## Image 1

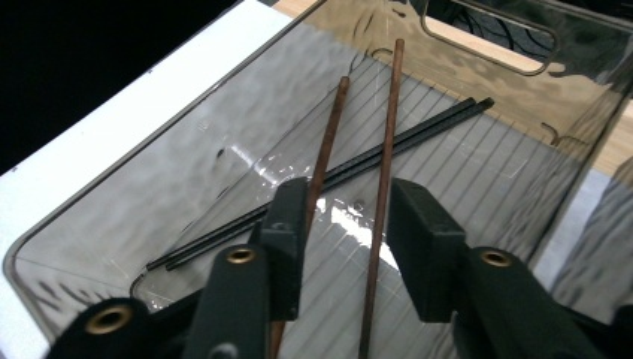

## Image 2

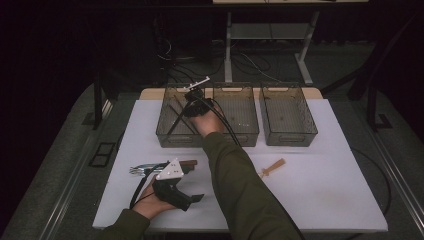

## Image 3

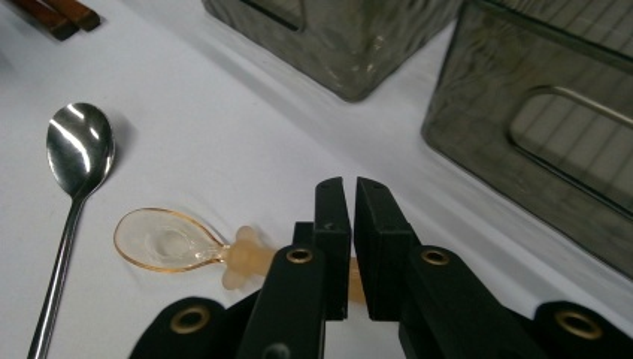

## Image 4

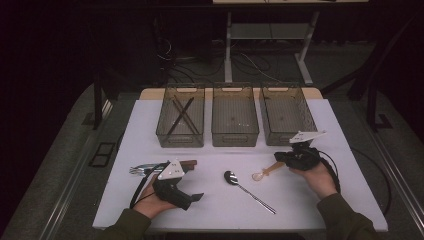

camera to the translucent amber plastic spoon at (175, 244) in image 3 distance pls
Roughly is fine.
153mm
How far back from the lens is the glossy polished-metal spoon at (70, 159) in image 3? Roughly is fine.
170mm
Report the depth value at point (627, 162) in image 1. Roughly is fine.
195mm
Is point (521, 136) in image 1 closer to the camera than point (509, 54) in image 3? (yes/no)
No
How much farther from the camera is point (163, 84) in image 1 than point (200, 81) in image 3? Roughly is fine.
70mm
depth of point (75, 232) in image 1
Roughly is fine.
144mm
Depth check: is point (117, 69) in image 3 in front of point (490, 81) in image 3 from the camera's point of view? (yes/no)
No
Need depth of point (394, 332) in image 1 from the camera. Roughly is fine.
166mm
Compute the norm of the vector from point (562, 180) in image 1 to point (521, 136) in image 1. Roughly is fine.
87mm
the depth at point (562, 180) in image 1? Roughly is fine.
139mm
